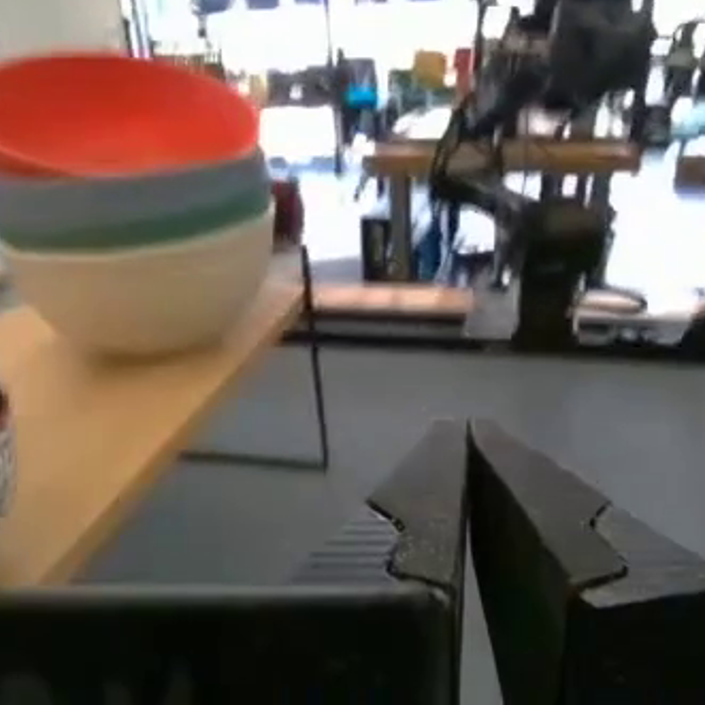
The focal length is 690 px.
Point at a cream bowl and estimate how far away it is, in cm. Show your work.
Location: (143, 301)
Edges: (35, 306), (265, 274)
Span in pixels = sqrt((265 - 35)**2 + (306 - 274)**2) = 232 px
True span ~ 11.8 cm
Depth = focal length * true span / span in pixels = 690 * 11.8 / 232 = 35.1 cm
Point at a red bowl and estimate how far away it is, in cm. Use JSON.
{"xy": [82, 116], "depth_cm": 40.7}
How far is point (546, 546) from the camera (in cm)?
6.5
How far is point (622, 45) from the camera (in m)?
0.467
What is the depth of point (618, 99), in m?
0.524
